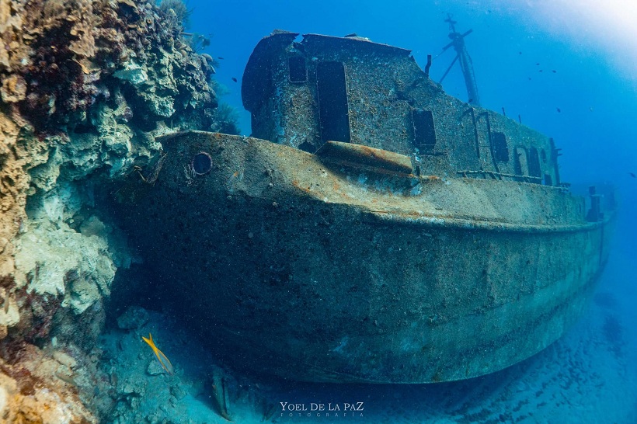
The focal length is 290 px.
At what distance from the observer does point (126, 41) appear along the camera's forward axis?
3703mm

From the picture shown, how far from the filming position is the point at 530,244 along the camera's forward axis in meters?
6.34

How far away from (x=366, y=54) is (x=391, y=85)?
933mm

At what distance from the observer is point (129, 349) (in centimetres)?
434

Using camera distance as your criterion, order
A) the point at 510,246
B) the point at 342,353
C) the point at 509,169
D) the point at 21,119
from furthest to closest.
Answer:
the point at 509,169 → the point at 510,246 → the point at 342,353 → the point at 21,119

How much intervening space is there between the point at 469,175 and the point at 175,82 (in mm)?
6477

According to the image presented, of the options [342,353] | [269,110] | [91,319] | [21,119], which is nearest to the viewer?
[21,119]

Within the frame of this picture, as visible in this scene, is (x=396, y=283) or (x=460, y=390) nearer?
(x=396, y=283)

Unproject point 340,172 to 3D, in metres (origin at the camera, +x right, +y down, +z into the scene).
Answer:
(0.33, -0.59, 4.45)

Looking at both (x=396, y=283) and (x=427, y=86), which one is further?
(x=427, y=86)

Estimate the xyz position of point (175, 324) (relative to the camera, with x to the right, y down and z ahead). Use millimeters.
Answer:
(-2434, 1920, 5008)

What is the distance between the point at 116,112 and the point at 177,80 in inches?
73.2

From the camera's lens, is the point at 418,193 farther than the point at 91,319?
Yes

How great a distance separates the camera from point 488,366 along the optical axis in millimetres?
5781

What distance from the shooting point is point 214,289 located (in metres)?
4.30

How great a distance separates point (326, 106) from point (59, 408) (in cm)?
636

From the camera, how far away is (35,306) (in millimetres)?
2664

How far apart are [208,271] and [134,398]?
1964mm

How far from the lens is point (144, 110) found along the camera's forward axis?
4.55 m

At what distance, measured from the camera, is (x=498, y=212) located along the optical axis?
5805 millimetres

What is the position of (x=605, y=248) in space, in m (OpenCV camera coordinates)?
(14.79, 1.86, 15.19)

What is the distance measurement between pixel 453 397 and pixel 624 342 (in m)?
15.6

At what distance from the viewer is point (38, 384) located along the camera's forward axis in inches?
95.8
